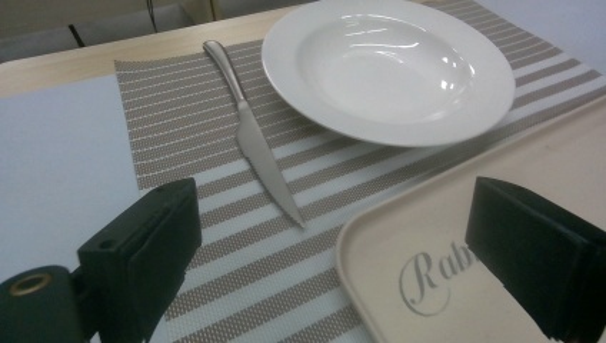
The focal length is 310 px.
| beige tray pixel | <430, 286> |
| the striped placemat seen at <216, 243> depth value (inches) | 8 |
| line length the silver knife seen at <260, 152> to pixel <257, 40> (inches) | 6 |
